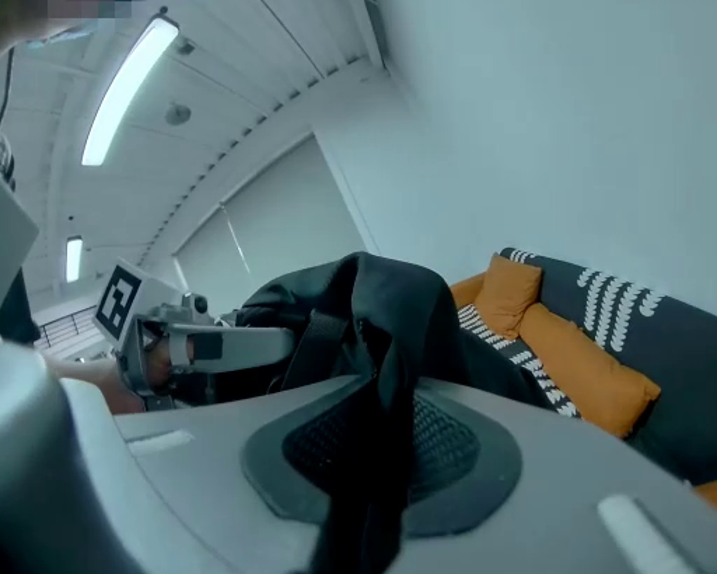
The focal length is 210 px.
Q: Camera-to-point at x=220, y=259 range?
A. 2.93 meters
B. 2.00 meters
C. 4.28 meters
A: A
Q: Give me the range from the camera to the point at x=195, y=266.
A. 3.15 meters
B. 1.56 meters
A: A
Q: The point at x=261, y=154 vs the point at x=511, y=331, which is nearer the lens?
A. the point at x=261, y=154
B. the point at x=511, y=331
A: B
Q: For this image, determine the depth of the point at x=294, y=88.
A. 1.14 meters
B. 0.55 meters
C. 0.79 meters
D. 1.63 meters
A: D
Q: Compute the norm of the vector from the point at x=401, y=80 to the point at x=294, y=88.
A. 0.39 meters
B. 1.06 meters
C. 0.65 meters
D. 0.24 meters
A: B
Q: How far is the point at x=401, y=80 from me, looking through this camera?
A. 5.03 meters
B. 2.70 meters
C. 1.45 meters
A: C
